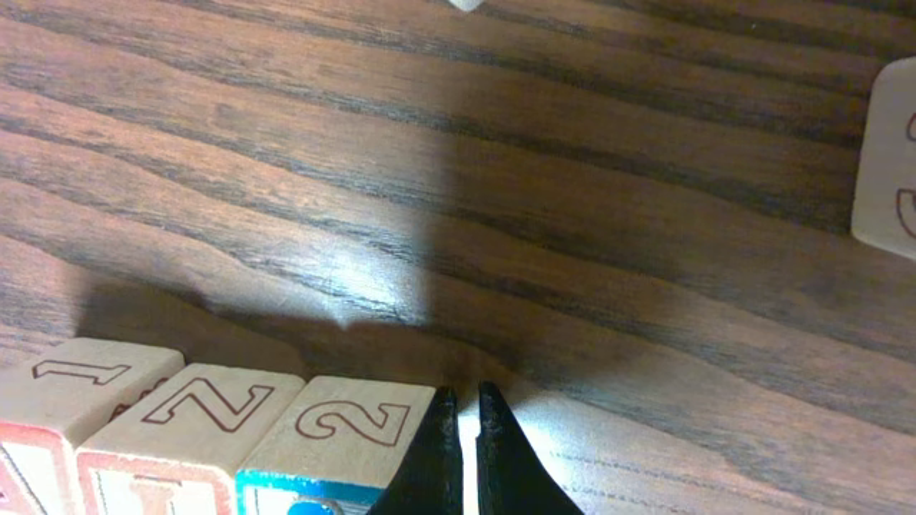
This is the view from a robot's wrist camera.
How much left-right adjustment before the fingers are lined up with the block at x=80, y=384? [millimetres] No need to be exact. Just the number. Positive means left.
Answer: 73
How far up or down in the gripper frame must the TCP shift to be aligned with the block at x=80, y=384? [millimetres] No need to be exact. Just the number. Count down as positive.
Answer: -10
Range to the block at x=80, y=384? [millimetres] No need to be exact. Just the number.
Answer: 91
